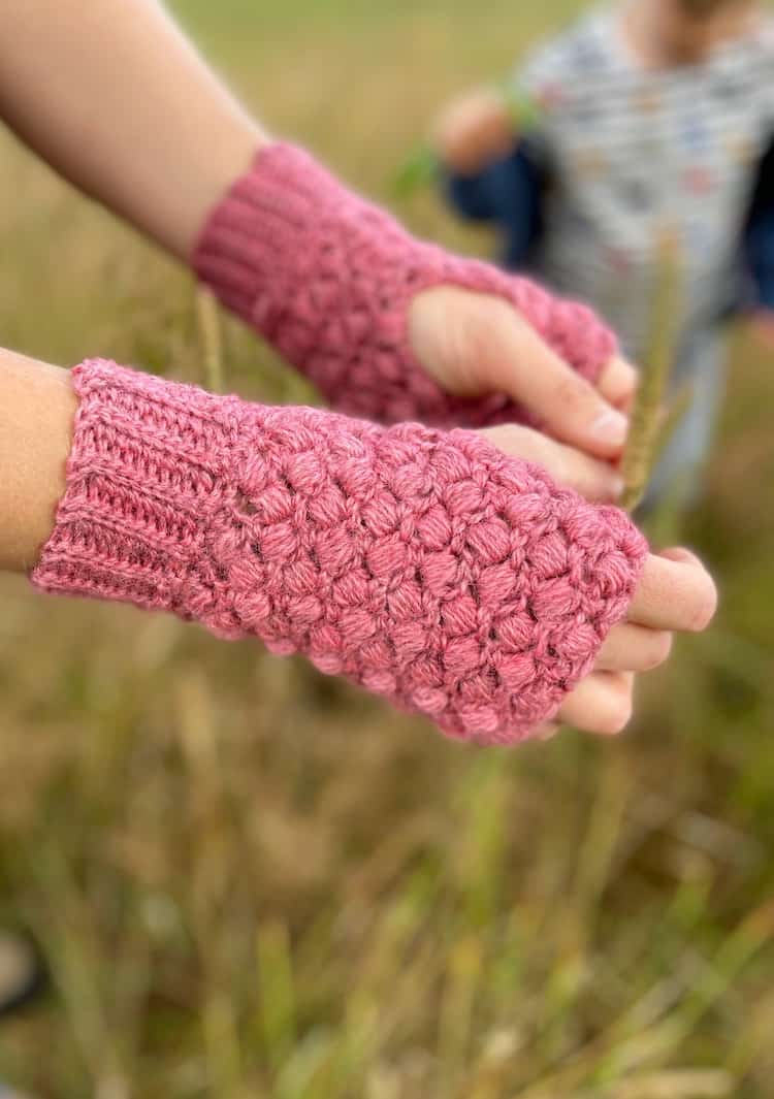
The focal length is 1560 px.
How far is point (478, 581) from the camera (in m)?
0.51
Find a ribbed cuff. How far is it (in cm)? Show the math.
Location: (138, 491)
Opposite edges: (125, 602), (152, 377)
Apparent size = sqrt((152 - 125)^2 + (602 - 377)^2) = 227 px
Real size ≈ 7.3 cm
Depth = focal length * real size / apparent size = 1560 * 7.3 / 227 = 50.2 cm
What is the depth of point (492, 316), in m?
0.59
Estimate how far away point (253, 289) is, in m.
0.66
